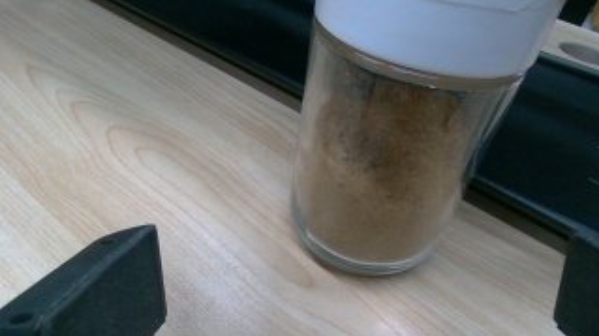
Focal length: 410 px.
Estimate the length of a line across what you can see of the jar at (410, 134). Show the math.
True size ≈ 4.4 cm
Edges: (307, 84), (472, 165)
Size in the image = √((472 − 307)² + (165 − 84)²) = 184 px
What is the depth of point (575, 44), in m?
0.305
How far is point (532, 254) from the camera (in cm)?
14.2
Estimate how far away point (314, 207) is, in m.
0.113
